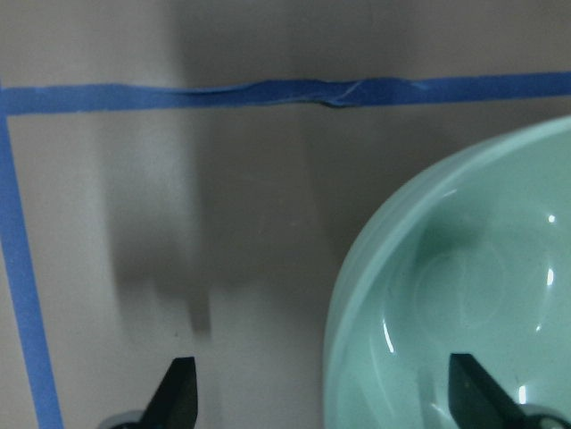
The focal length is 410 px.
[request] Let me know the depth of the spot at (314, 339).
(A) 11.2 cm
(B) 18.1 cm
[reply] (B) 18.1 cm
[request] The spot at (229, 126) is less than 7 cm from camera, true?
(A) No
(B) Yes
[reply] (A) No
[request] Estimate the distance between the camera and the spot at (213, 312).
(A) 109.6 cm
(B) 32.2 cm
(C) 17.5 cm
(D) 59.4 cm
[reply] (C) 17.5 cm
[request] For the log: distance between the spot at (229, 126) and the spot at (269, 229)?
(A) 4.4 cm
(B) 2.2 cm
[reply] (A) 4.4 cm
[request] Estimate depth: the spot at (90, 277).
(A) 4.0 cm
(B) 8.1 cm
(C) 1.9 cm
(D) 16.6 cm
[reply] (D) 16.6 cm
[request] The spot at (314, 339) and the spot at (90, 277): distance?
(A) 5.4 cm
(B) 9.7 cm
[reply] (B) 9.7 cm
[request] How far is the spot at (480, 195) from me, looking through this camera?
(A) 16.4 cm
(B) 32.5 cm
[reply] (A) 16.4 cm
